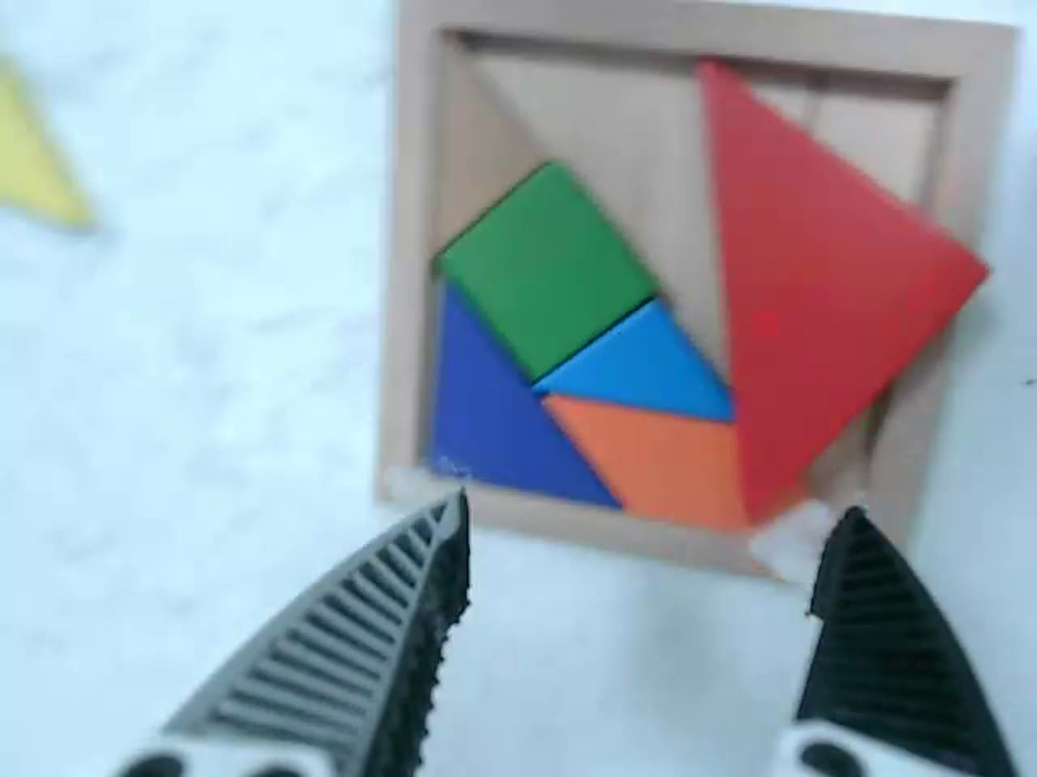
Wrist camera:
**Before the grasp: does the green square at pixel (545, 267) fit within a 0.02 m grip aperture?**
no

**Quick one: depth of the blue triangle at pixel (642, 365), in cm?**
17.7

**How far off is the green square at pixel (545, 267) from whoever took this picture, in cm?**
17.4

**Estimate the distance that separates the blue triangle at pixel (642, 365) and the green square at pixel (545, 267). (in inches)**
1.3

